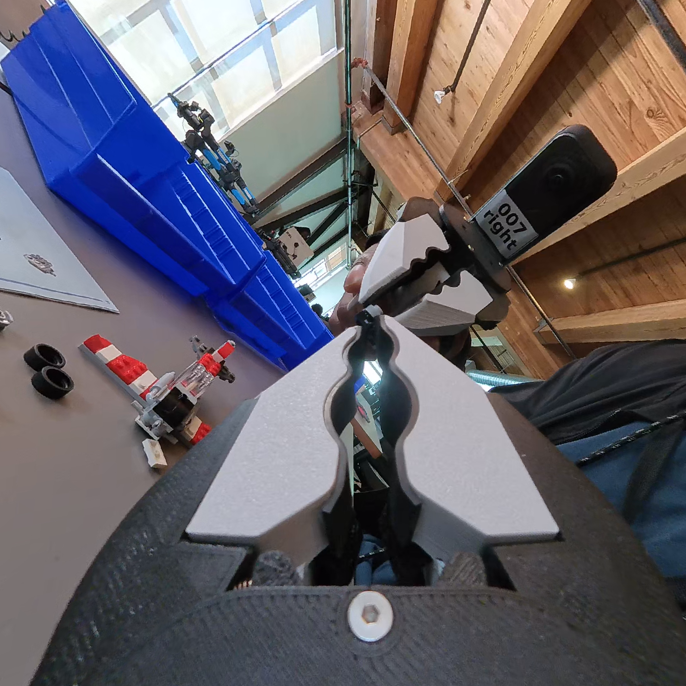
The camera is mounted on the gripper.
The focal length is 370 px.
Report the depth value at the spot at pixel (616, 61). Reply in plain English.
The spot at pixel (616, 61) is at a depth of 2.470 meters.

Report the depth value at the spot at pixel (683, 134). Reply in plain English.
The spot at pixel (683, 134) is at a depth of 2.074 meters.

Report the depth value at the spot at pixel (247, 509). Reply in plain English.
The spot at pixel (247, 509) is at a depth of 0.068 meters.

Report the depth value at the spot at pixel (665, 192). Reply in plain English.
The spot at pixel (665, 192) is at a depth of 2.667 meters.

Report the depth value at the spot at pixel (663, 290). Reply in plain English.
The spot at pixel (663, 290) is at a depth of 3.184 meters.

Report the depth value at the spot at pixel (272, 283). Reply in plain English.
The spot at pixel (272, 283) is at a depth of 0.763 meters.

